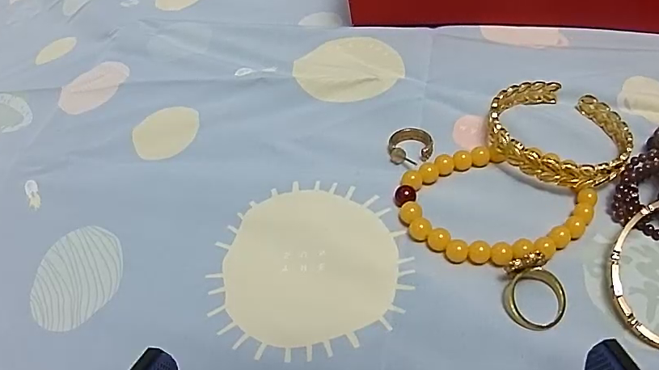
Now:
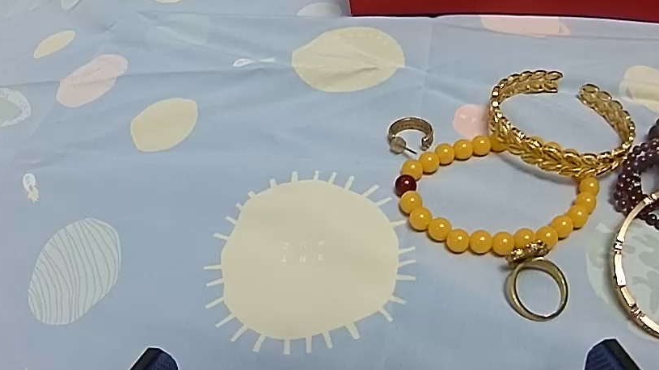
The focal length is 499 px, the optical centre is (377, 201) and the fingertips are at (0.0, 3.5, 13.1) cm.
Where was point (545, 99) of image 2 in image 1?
[544, 110]
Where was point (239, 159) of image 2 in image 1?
[240, 169]
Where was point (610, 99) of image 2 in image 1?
[609, 110]
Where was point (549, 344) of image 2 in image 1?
[546, 353]
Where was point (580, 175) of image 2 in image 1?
[578, 186]
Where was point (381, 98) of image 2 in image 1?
[381, 109]
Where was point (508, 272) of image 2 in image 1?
[506, 282]
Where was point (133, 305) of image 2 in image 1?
[134, 312]
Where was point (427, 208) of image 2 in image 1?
[426, 218]
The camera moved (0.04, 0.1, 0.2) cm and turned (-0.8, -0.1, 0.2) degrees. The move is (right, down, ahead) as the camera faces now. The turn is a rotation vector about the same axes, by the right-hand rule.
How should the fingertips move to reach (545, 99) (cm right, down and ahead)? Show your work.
In image 1: (544, 110)
Lens distortion: small
Without the rotation = (544, 110) rotated by (0.8, 0.1, -0.2) degrees = (545, 102)
Parallax in y = 102 - 99 = 3 px, too small to triangulate
Depth by eye: about 19.9 cm
Right of the camera: about 7.1 cm
Down from the camera: about -4.3 cm
From the fingertips = (right, down, depth) - fingertips = (7.1, -4.3, 19.9) - (0.0, 3.5, 13.1) = (7.1, -7.8, 6.8) cm
Is that point where the fingertips would close? no
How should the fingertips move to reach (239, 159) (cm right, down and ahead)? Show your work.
In image 1: (240, 169)
Lens distortion: small
Without the rotation = (240, 169) rotated by (0.8, 0.1, -0.2) degrees = (241, 162)
Parallax in y = 162 - 159 = 3 px, too small to triangulate
Depth by eye: about 19.3 cm
Right of the camera: about -5.5 cm
Down from the camera: about -1.7 cm
From the fingertips = (right, down, depth) - fingertips = (-5.5, -1.7, 19.3) - (0.0, 3.5, 13.1) = (-5.5, -5.2, 6.2) cm
Is that point where the fingertips would close? no
